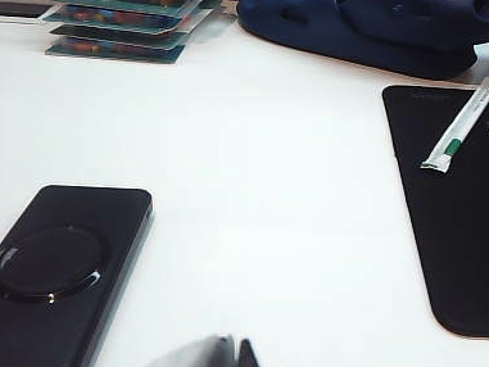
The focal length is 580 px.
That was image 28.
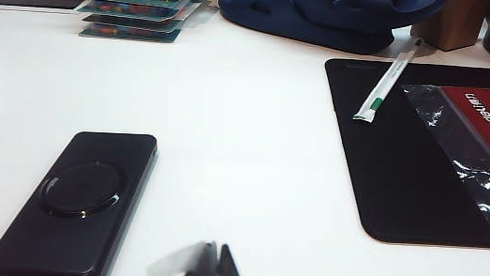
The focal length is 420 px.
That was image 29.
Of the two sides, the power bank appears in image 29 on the left.
